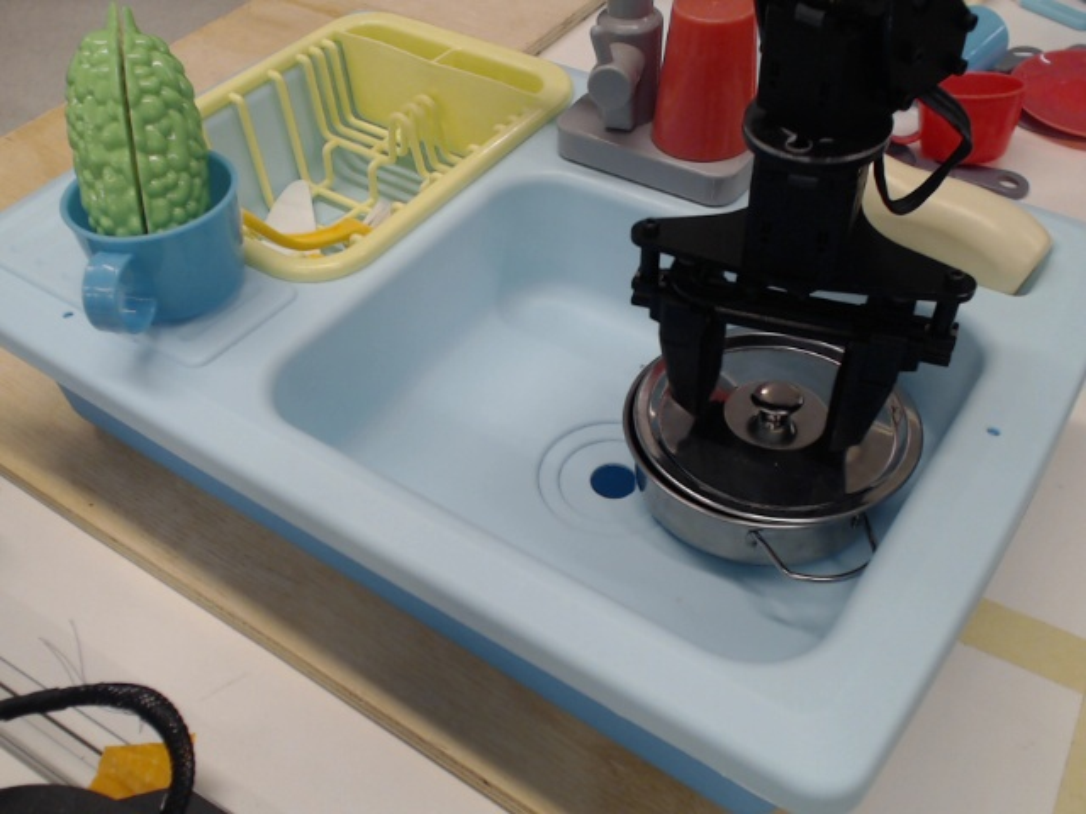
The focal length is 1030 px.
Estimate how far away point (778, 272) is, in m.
0.306
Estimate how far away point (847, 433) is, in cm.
33.6
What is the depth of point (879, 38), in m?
0.254
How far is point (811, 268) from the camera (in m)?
0.301
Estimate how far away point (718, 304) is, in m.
0.330
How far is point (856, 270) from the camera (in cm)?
30.5
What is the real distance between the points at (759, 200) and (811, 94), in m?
0.036
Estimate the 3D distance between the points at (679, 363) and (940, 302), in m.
0.082
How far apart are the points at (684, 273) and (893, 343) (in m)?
0.067
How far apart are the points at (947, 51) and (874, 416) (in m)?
0.113
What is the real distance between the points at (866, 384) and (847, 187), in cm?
6.7
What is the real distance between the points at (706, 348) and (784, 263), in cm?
4.5
